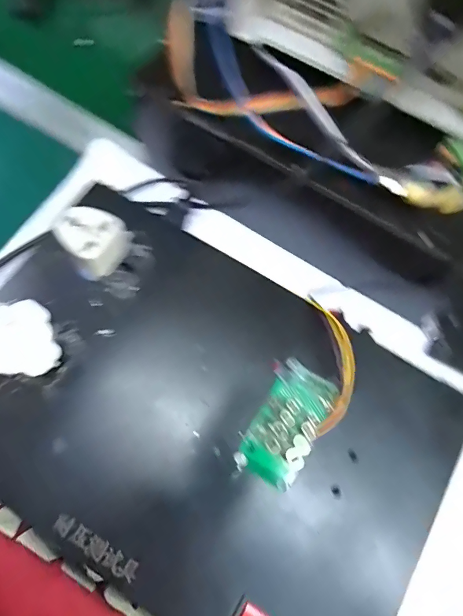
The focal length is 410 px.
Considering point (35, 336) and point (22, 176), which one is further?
point (22, 176)

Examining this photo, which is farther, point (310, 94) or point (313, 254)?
point (313, 254)

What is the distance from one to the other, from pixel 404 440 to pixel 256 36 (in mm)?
313

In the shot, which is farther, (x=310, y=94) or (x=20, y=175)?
(x=20, y=175)

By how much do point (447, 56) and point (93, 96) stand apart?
41.2cm

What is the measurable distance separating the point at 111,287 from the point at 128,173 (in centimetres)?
16.2

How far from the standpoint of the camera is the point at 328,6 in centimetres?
27.3

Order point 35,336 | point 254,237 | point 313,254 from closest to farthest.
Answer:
point 35,336 < point 313,254 < point 254,237

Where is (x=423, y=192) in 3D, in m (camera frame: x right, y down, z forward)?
(0.125, -0.076, 0.269)

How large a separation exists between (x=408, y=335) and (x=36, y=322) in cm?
30.2

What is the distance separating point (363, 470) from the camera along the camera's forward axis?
11.53 inches

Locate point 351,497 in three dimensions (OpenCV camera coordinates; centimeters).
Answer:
(8.3, 13.2, 28.7)

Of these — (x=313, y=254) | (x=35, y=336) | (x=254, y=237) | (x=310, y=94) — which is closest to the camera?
(x=35, y=336)

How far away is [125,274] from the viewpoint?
312mm

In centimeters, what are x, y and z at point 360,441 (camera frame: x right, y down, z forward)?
(9.4, 9.8, 30.2)

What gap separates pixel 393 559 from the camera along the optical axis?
26.6 centimetres

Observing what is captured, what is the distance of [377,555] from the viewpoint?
0.880ft

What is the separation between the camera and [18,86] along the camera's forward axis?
1.426 feet

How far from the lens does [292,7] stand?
0.28 meters

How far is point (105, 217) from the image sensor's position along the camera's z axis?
294mm

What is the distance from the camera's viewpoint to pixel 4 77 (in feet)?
1.42

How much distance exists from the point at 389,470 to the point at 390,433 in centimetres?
2.6

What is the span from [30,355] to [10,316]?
0.093ft
